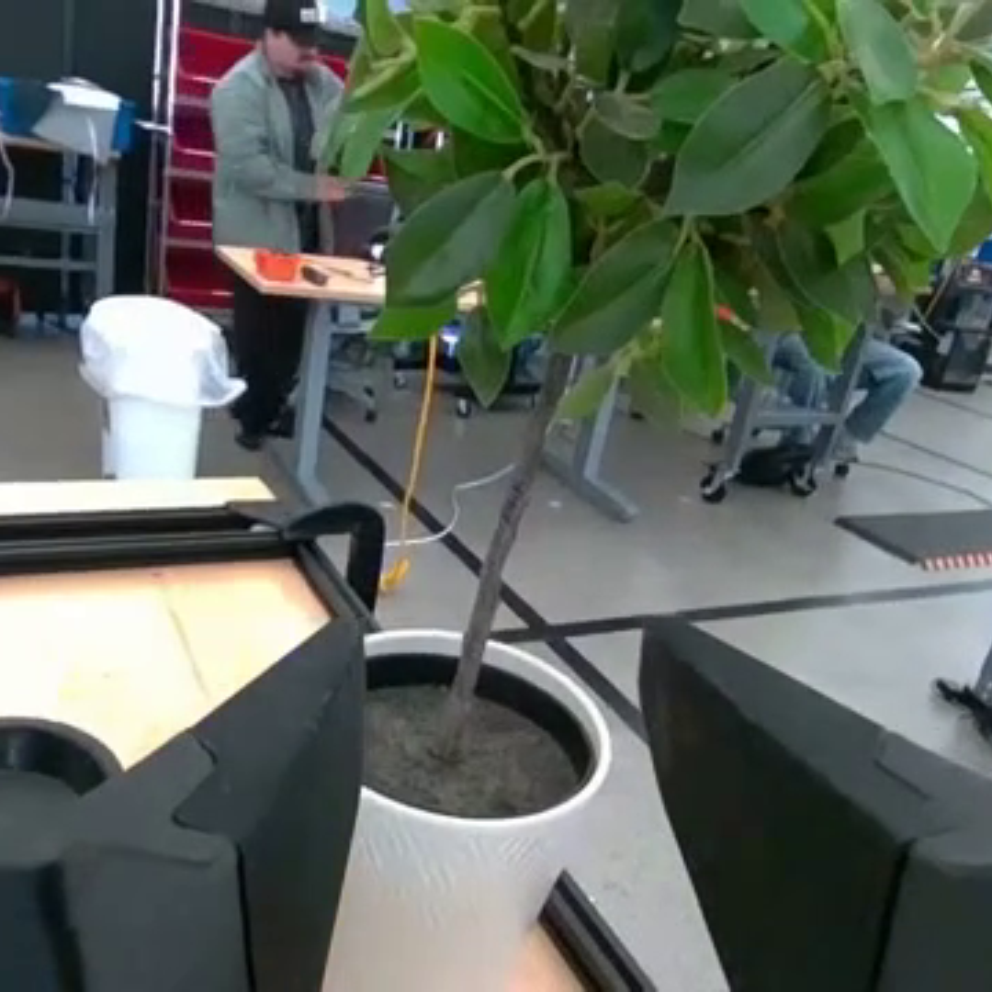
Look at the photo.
Operator: how much further does the gripper need to advance to be level with the plant pot at pixel (450,880)
Robot: 15.4cm
